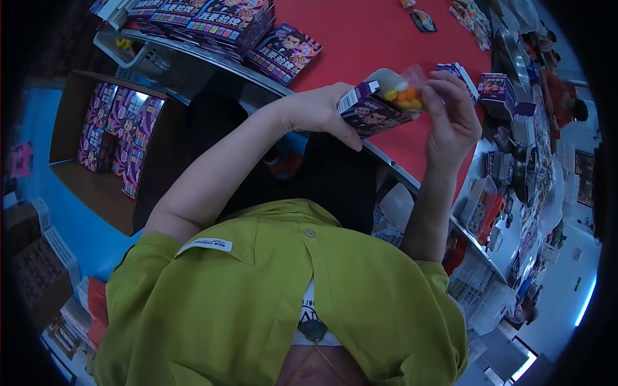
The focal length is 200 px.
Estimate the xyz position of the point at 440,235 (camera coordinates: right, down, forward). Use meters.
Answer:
(0.212, 0.067, 0.253)

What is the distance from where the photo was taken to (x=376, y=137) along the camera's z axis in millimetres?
1189

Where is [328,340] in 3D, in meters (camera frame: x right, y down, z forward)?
(0.020, 0.131, 0.140)

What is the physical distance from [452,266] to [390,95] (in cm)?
123.2

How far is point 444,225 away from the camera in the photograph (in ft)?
0.810

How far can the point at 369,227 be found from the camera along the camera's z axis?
0.434 m

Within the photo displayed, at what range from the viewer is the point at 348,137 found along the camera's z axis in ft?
0.714

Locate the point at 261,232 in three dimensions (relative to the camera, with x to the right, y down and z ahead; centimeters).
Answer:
(-4.4, 4.0, 19.3)

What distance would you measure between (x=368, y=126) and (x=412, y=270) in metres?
0.189

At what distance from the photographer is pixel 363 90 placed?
17.1 cm

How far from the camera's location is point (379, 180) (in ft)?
2.769

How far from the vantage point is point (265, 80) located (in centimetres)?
27.1

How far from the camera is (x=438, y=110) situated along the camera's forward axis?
15.5cm

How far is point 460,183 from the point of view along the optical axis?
0.386m
